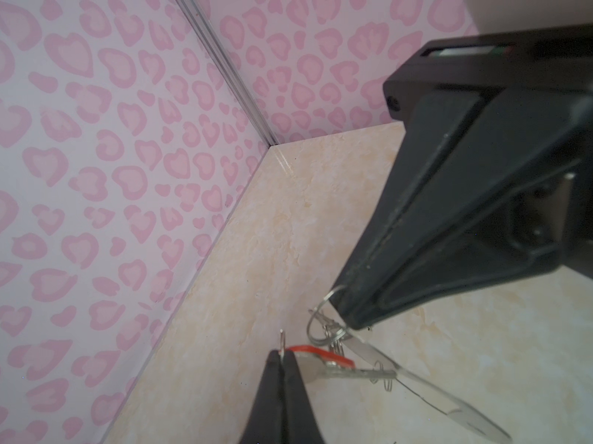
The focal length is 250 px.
**How far is the surface at (118, 304) from me, looking through this camera? [m] A rough figure will do. Format: JSON**
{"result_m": 0.51}

**From this vantage point, how far off is the surface at (100, 234)? [m] A rough figure will do. Format: JSON**
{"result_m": 0.48}

**How far is the surface at (70, 376) from where the picture was taken? [m] A rough figure will do. Format: JSON**
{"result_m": 0.44}

**Answer this for the image: the surface at (362, 34) closer to the camera than the surface at (264, 340)? Format: JSON**
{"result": false}

**Which would the camera see as farther away: the surface at (521, 265) or the surface at (333, 423)? Format: JSON**
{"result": "surface at (333, 423)"}

